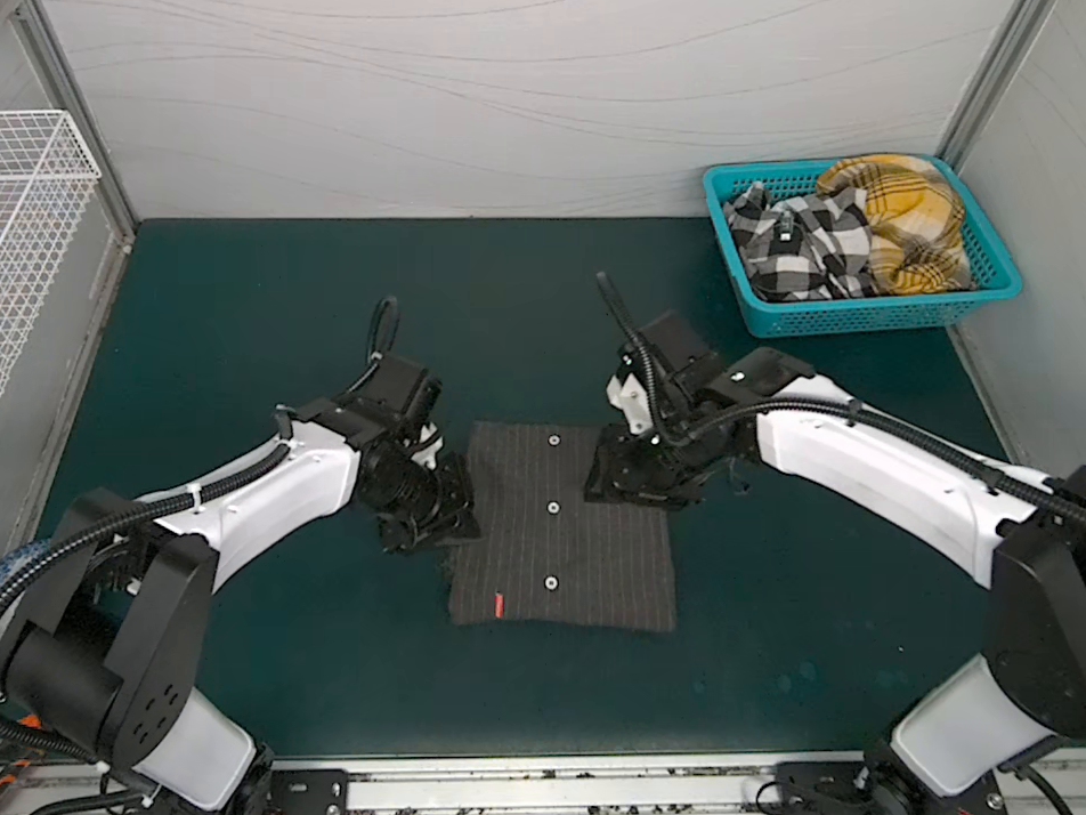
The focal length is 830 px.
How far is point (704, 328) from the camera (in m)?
1.139
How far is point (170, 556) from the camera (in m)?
0.460
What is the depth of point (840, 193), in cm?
114.4
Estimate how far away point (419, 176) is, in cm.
121.0
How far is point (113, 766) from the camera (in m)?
0.437
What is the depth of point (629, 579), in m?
0.867
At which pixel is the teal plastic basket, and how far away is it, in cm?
(995, 277), 106.8 cm
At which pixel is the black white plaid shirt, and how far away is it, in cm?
(811, 247), 108.6 cm
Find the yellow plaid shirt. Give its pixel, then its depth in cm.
(915, 212), 108.1 cm
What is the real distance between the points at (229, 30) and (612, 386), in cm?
63.8
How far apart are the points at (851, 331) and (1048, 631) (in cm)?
67.5
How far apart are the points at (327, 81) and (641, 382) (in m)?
0.622
